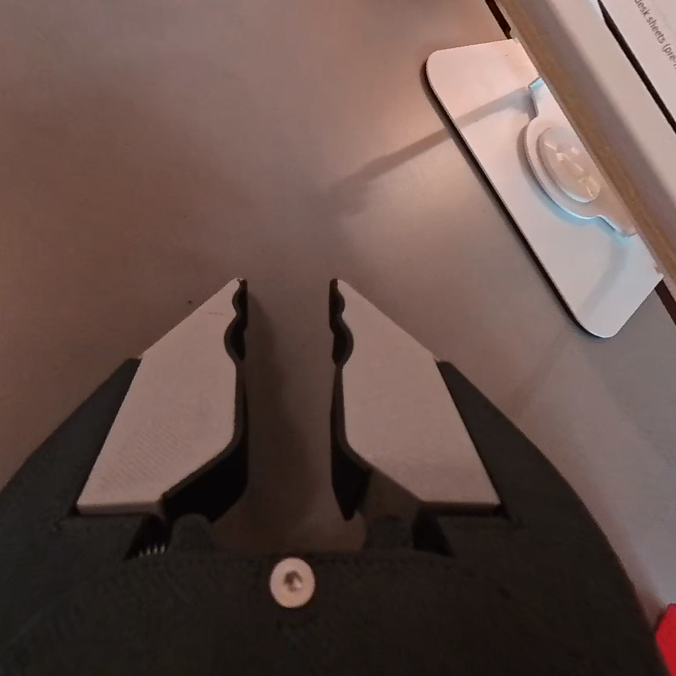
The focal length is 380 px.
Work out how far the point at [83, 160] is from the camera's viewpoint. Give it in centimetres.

13.4 centimetres

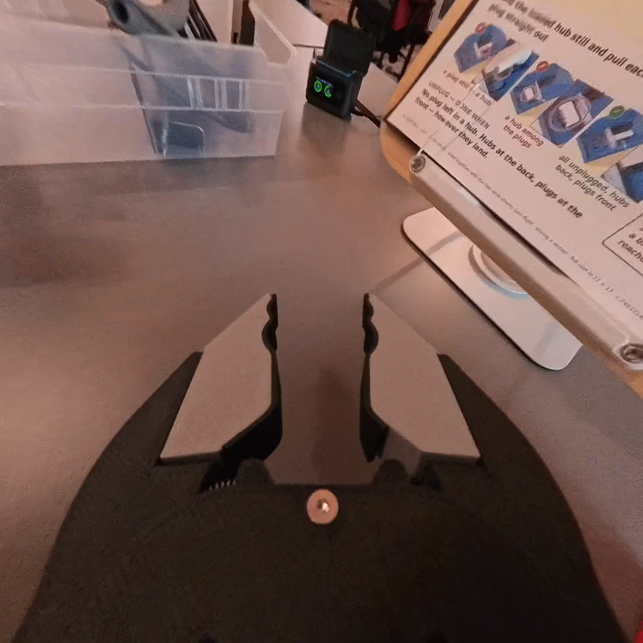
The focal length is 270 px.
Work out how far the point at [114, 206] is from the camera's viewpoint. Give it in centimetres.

24.4 centimetres

